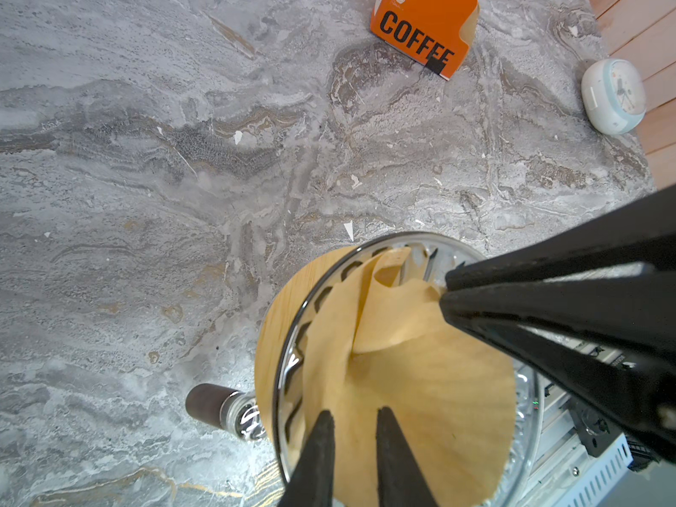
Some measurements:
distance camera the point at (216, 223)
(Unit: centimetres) The point at (216, 223) sits about 26.0 cm away.
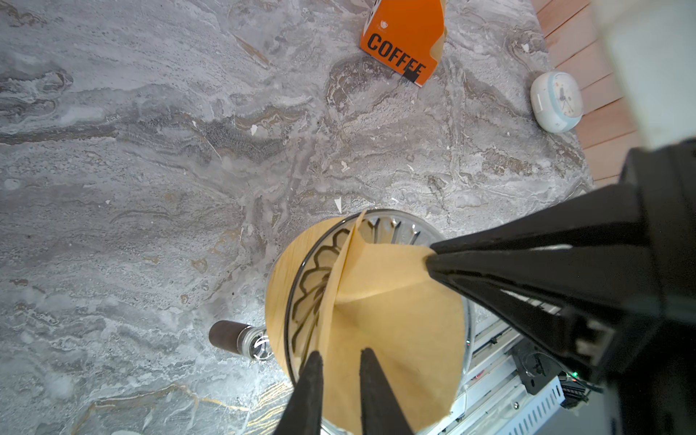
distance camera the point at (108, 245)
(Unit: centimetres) The point at (108, 245) sits about 23.5 cm away.
